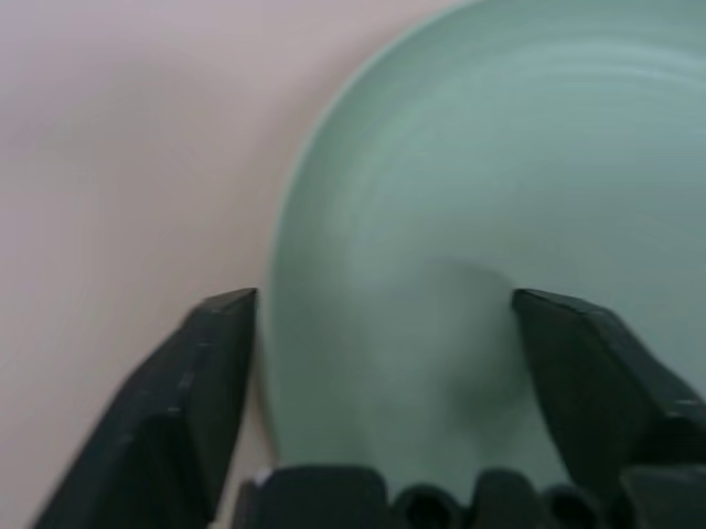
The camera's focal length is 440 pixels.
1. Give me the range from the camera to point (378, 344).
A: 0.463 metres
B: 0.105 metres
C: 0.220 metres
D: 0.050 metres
B
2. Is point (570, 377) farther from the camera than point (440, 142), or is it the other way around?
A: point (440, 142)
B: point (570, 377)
A
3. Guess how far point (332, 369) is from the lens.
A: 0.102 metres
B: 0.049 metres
A
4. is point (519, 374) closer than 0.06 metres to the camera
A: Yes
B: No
B
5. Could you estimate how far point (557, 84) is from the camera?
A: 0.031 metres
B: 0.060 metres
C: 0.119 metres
C
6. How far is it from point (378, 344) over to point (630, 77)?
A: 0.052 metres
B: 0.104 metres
B
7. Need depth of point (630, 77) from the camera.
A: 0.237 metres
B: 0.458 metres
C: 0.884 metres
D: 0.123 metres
D
